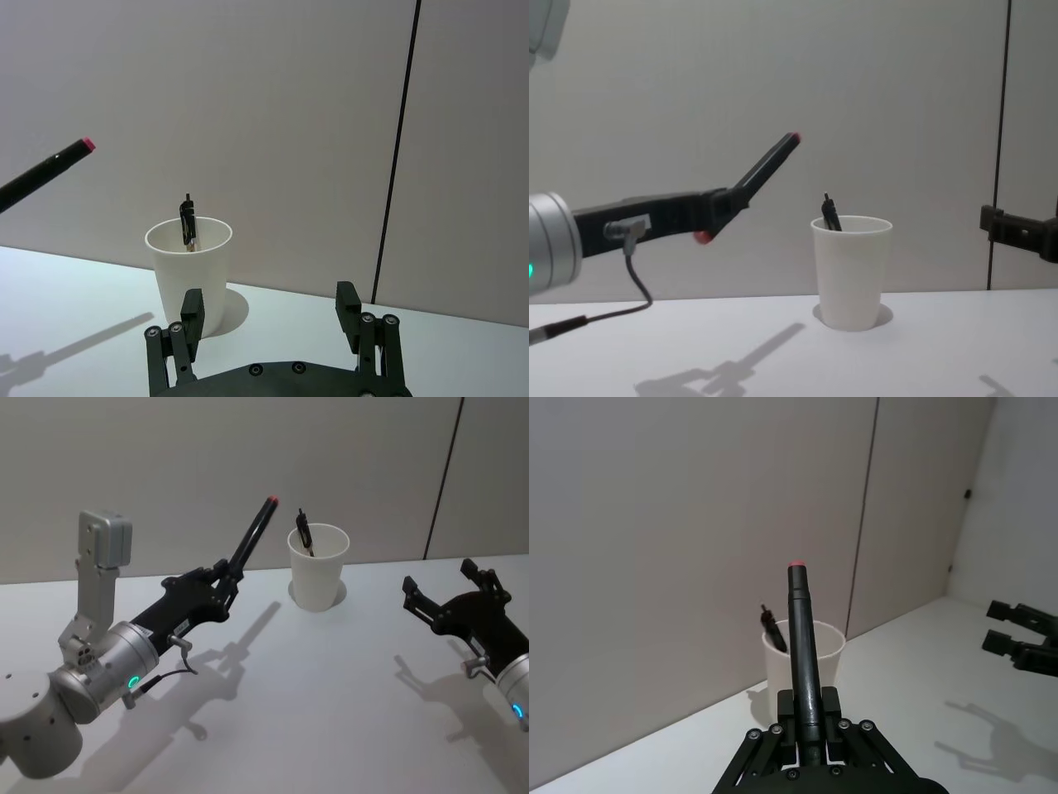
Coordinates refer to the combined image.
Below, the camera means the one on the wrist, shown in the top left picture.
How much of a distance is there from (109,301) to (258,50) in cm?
35.0

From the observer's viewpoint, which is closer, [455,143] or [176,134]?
[455,143]

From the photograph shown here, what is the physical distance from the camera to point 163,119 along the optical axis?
395 mm

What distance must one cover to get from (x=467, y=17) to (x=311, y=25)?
136mm

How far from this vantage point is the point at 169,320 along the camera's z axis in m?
0.35

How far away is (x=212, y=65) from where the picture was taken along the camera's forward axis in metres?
0.36

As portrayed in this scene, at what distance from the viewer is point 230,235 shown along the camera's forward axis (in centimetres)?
33.8

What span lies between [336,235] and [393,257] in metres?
0.07

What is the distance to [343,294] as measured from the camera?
6.12 inches

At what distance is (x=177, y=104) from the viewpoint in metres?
0.38

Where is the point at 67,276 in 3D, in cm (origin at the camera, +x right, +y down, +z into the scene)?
(-28.0, 11.1, 46.4)

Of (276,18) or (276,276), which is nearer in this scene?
(276,18)

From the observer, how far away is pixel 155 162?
0.42m

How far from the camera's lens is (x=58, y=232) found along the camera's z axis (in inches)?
20.06

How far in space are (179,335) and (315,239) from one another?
10.93 inches

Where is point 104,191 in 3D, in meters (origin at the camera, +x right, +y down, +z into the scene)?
(-0.223, -0.010, 0.459)
